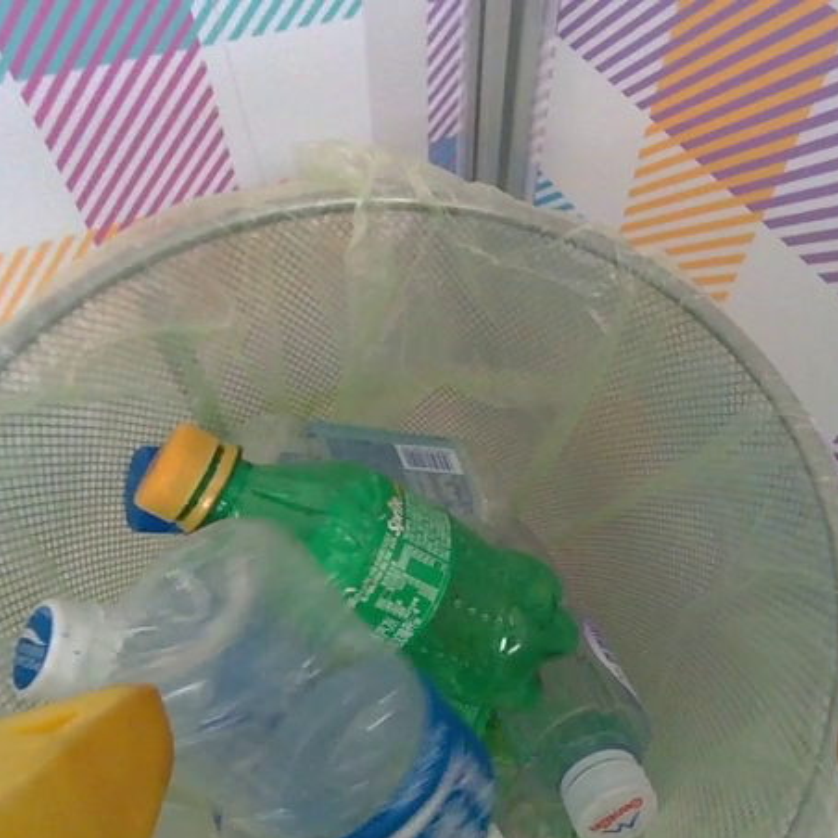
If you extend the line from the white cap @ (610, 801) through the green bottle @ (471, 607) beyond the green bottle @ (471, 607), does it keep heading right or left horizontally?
Left.
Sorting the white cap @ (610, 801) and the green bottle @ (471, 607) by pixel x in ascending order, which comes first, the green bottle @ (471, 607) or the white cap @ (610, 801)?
The green bottle.
